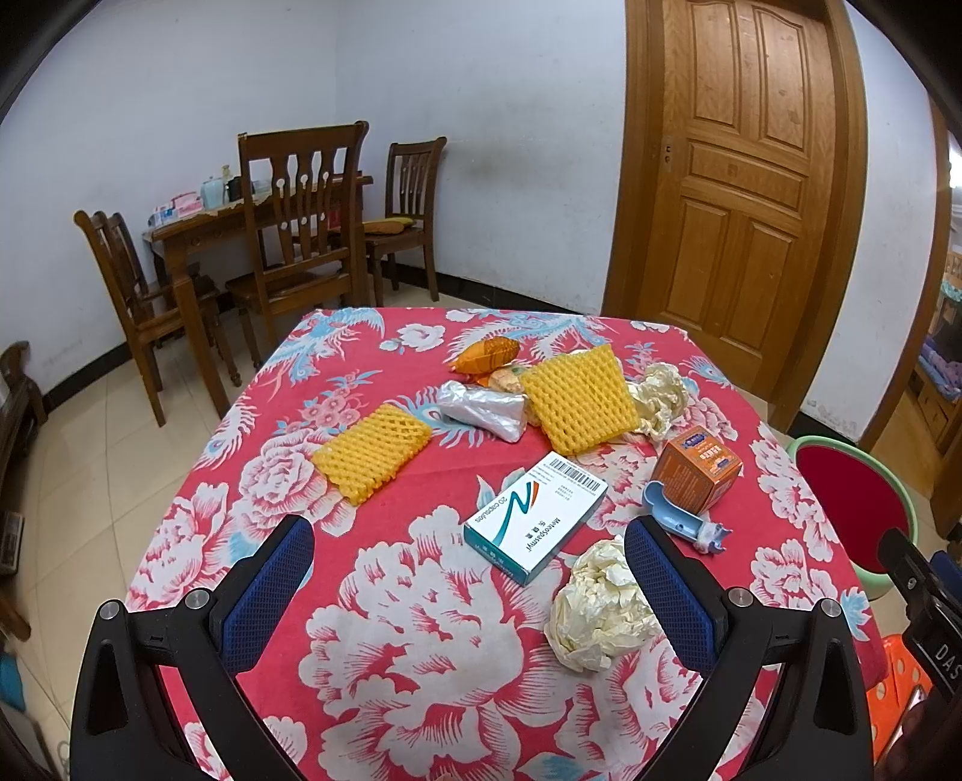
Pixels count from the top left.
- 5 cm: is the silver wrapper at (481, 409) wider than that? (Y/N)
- N
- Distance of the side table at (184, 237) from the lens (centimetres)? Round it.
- Approximately 77 cm.
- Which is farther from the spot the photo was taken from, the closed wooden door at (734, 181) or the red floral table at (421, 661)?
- The closed wooden door is deeper.
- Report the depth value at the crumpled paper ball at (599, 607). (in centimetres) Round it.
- Approximately 15 cm.
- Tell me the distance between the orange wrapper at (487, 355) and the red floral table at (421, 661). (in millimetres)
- roughly 250 mm
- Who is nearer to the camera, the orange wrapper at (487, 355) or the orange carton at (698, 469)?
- The orange carton is closer to the camera.
